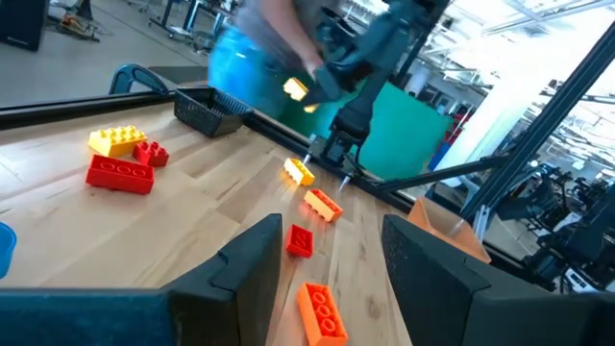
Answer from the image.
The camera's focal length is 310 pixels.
My fingers reach the small red block at (x=300, y=238) once I move 24 millimetres left, 162 millimetres down and 261 millimetres forward.
Along where the gripper points, the separation between its tips and the orange block at (x=325, y=331) is 128 millimetres.
Judging by the wrist camera, the tool tip reaches alignment with the orange block at (x=325, y=331) by moving down.
